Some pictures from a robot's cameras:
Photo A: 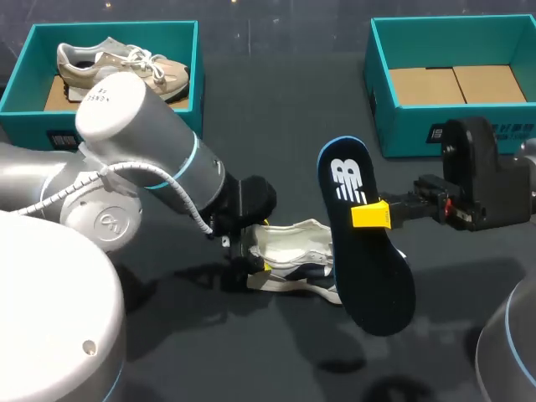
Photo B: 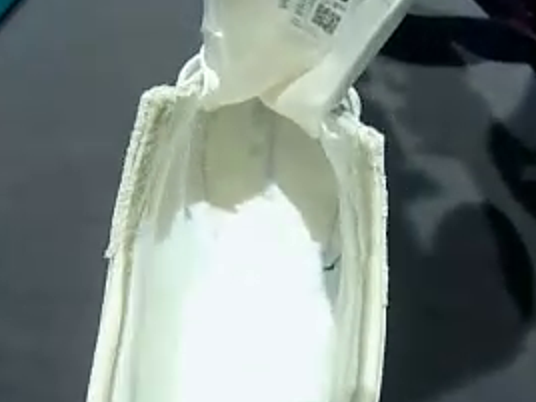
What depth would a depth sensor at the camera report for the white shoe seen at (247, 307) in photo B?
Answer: 18.5cm
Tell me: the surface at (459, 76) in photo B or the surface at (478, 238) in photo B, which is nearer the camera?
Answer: the surface at (478, 238) in photo B
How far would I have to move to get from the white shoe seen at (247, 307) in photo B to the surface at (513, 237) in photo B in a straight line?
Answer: 18.6cm
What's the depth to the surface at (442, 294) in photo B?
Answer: 21.4cm
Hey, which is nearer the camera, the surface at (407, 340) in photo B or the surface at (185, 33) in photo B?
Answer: the surface at (407, 340) in photo B
